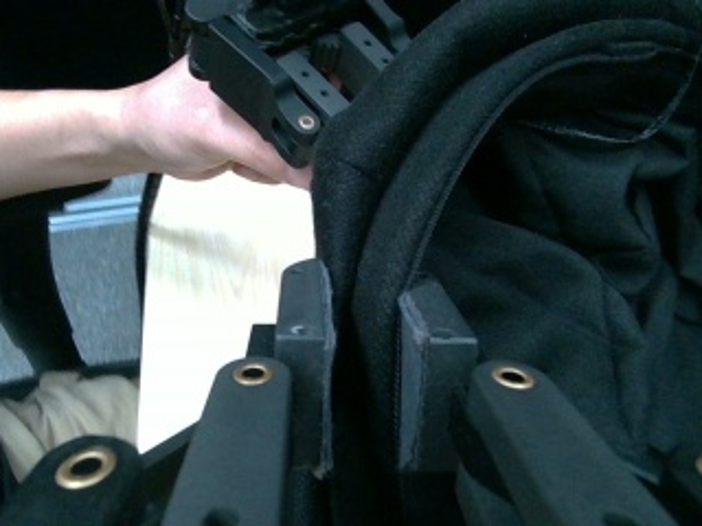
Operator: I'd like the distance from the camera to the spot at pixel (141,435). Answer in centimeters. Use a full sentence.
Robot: The spot at pixel (141,435) lies at roughly 28.1 cm from the camera.
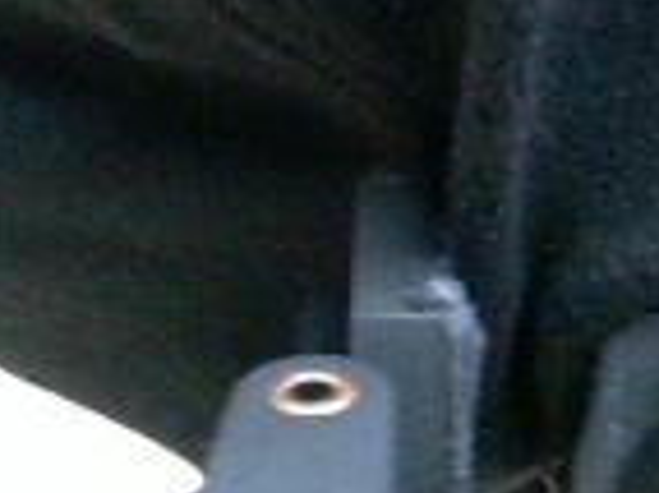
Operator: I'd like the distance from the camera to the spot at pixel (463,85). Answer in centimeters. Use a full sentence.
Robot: The spot at pixel (463,85) lies at roughly 7.6 cm from the camera.
